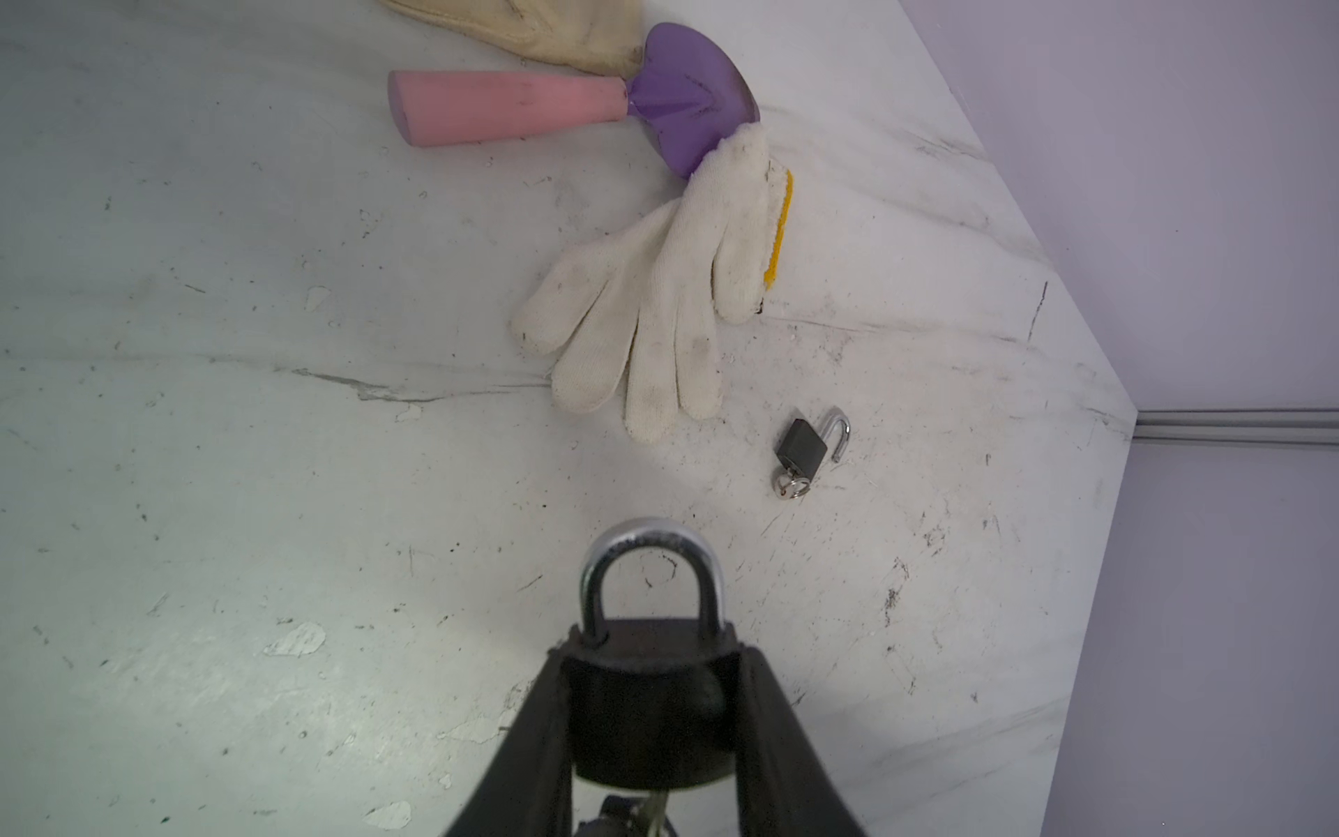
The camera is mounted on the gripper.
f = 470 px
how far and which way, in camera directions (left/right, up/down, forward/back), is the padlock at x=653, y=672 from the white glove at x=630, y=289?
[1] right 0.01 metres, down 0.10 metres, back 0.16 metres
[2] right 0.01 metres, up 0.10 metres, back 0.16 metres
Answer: [1]
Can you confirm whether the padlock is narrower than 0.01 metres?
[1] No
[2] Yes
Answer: [1]
